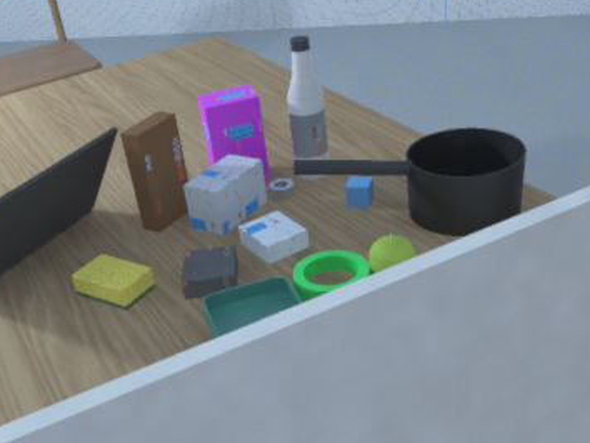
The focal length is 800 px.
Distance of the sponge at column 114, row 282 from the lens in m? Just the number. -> 1.11
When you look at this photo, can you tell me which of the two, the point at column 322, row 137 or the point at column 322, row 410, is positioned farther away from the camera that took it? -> point at column 322, row 137
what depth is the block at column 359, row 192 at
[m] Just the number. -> 1.28
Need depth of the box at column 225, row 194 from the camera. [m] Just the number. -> 1.24
